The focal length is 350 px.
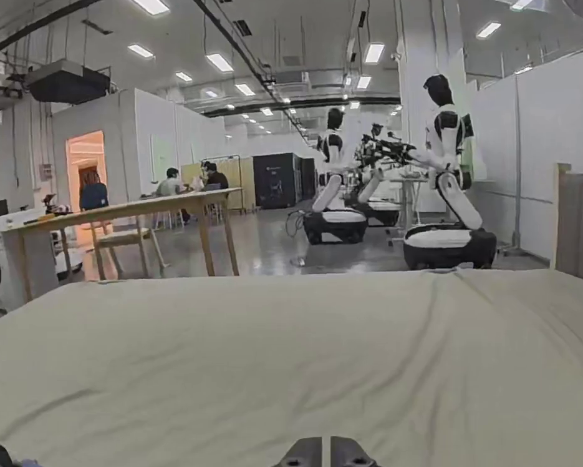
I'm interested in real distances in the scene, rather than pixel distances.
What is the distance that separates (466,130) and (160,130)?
6788mm

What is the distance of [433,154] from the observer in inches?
90.53

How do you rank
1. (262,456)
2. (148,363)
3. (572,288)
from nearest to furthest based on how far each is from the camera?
(262,456), (148,363), (572,288)

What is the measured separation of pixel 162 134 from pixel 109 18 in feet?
9.945

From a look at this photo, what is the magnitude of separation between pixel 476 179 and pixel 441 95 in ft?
3.954

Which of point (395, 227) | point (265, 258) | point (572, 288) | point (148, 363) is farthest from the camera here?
point (395, 227)

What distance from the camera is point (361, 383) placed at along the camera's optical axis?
1.662 feet

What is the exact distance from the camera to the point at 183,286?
1.148 metres

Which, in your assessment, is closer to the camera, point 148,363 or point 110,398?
point 110,398

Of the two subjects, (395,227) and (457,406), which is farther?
(395,227)

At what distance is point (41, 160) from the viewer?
21.301 ft

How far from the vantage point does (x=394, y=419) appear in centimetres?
40.9

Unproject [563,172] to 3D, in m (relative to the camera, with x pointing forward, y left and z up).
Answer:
(0.950, -0.895, 0.243)

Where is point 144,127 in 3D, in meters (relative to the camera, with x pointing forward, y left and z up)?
(6.959, 3.074, 2.298)

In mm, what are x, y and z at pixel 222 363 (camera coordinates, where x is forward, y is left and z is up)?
(605, 128, -231)

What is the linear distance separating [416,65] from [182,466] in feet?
20.740

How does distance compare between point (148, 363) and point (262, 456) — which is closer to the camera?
point (262, 456)

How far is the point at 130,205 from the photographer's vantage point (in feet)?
6.515

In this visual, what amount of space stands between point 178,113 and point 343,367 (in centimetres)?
839.3

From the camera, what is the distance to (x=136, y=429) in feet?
1.382

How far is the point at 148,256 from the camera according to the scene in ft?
11.166

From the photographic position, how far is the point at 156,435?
40.8 cm

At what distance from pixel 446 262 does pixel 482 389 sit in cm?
209.4
